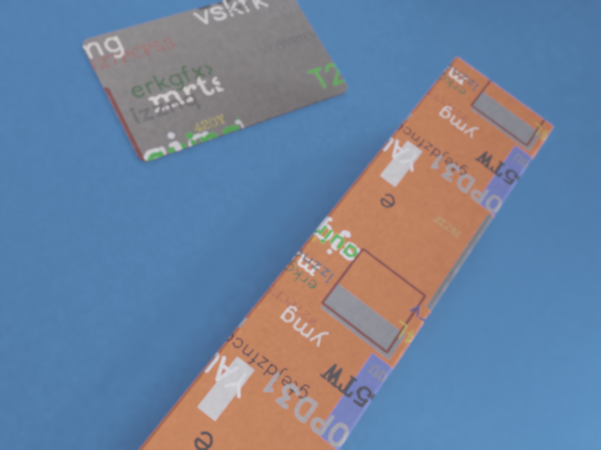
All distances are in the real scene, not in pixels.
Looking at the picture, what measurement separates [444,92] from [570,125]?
0.295 ft

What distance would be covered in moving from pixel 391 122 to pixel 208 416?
0.146 metres

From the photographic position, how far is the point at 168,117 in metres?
0.271

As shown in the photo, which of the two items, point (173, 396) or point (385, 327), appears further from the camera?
point (173, 396)

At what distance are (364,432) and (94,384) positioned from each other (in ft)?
0.279

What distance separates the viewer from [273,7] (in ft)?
0.991

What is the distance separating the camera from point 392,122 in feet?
0.961

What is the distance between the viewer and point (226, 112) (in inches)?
10.93

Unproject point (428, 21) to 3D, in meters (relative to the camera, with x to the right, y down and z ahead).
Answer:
(0.053, -0.085, 0.318)

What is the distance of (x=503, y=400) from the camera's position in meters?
0.257

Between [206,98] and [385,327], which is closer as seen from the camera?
[385,327]

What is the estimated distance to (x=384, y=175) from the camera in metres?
0.230

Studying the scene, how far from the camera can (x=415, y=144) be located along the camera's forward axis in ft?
0.779

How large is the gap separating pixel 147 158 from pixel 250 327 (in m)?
0.088

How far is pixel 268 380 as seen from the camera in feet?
0.648

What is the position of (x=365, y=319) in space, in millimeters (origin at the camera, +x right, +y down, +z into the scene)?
(18, 26, 210)

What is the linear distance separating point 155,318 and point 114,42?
0.106 metres

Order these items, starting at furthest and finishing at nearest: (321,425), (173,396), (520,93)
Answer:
1. (520,93)
2. (173,396)
3. (321,425)

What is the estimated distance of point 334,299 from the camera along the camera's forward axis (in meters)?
0.211

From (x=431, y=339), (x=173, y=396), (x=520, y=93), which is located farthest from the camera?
(x=520, y=93)

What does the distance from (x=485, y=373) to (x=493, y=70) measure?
0.128 metres

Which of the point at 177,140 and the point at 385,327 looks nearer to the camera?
the point at 385,327

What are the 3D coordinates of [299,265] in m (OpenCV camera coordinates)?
(0.000, 0.011, 0.212)
